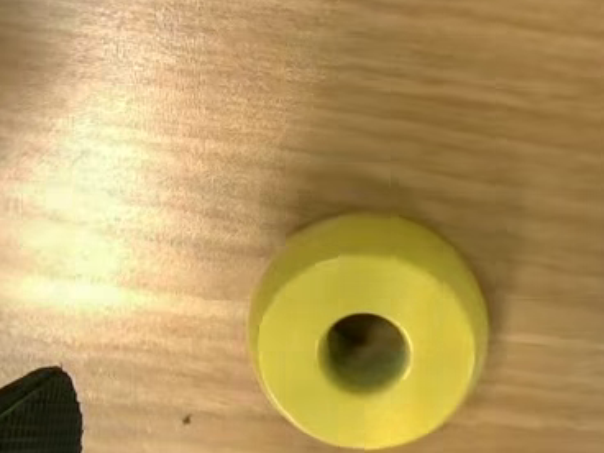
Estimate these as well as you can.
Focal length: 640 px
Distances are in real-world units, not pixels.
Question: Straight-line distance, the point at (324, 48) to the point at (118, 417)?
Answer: 0.10 meters

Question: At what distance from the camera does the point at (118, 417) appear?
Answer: That's 0.16 meters.

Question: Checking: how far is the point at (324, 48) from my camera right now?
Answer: Its depth is about 0.13 meters.

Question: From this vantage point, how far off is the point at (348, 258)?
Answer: Approximately 0.12 meters.

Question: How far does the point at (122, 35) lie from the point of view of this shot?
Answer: I'd say 0.13 meters.

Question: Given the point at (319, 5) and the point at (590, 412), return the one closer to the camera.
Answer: the point at (319, 5)

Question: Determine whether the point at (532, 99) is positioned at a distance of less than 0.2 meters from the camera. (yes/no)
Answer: Yes.

